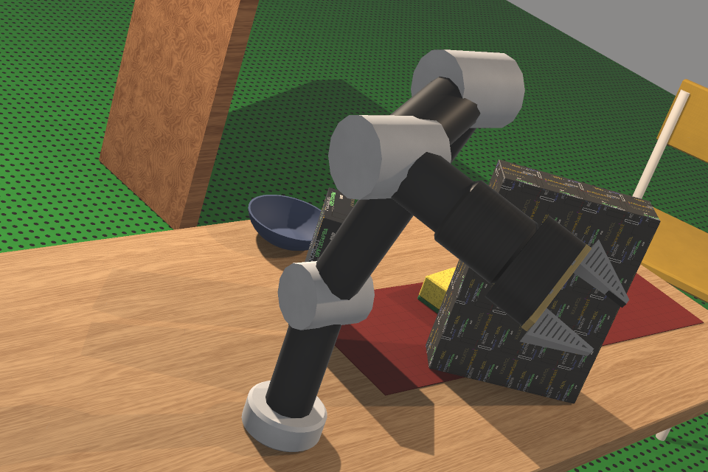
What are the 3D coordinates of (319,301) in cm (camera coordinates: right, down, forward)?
(-3.5, 6.7, 122.7)

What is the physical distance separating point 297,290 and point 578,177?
384.2cm

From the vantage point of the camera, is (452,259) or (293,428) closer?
(293,428)

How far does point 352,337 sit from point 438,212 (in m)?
0.61

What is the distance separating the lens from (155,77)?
11.545ft

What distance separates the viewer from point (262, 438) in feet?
4.31

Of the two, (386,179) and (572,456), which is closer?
(386,179)

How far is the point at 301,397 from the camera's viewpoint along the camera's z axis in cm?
130.6

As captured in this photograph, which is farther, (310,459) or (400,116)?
(310,459)

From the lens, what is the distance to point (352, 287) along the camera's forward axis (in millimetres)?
1234

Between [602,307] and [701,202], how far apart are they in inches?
149.96

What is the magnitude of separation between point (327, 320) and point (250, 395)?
152 millimetres

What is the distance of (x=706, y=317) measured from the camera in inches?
77.04

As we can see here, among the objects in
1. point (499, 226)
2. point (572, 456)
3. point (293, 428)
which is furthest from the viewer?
point (572, 456)

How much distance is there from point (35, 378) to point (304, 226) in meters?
0.58

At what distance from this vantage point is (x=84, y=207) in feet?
11.48

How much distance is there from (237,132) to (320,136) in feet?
1.15

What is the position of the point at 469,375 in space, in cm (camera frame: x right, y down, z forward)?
(15.0, 18.2, 156.5)

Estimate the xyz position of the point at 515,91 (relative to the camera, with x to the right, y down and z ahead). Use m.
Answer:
(0.145, -0.130, 1.082)

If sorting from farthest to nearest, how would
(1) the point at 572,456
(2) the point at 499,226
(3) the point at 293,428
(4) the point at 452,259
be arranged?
1. (4) the point at 452,259
2. (1) the point at 572,456
3. (3) the point at 293,428
4. (2) the point at 499,226

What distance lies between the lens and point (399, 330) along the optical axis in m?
1.62

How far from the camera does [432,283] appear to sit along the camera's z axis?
168.9 centimetres

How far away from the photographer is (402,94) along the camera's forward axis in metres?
5.20
